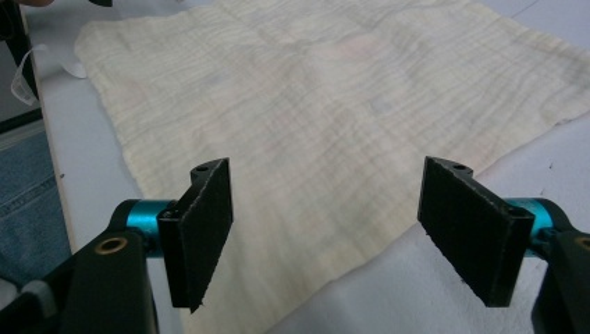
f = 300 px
What's the distance between the surface at (482, 60) and the surface at (333, 249)? Roughly is fine. Use a full sentence.
Answer:
In the real scene, the surface at (482, 60) and the surface at (333, 249) are separated by 18 cm, point to point.
depth of the surface at (98, 216)
Roughly is fine. Use a full sentence.
Answer:
The camera sees the surface at (98, 216) at a depth of 16 cm.
If I'm looking through this camera, how far away is the surface at (333, 249)? Roughly is fine. Use a full sentence.
Answer:
The camera is separated from the surface at (333, 249) by 14 cm.
how about the surface at (482, 60), is it farther than 11 cm from the camera
True or false?
Answer:
true
Taking 10 cm as the threshold, is the surface at (576, 231) beyond it from the camera? True or false?
Answer:
false
Checking: how far is the surface at (393, 45) from my camera right now? Roughly is fine. Use a full sentence.
Answer:
The depth of the surface at (393, 45) is 23 cm.
